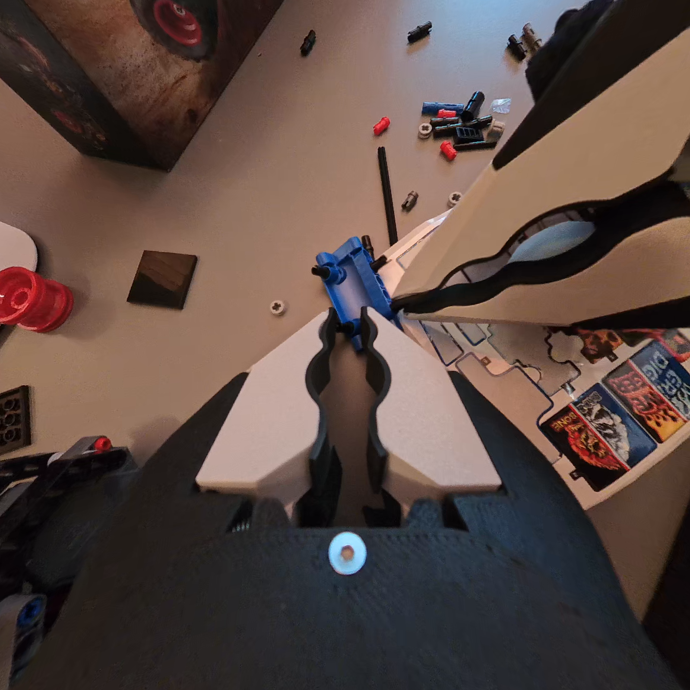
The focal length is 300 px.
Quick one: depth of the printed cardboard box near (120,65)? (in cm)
14.7 cm.
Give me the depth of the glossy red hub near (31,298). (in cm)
15.5 cm.
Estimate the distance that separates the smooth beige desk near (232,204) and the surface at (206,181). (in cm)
2.5 cm.
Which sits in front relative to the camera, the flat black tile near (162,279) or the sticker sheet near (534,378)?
The sticker sheet.
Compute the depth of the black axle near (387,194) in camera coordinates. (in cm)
16.6 cm.
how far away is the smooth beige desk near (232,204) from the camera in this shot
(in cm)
18.1 cm.
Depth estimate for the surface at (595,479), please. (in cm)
12.2 cm.
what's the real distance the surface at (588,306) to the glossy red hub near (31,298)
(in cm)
24.6 cm.
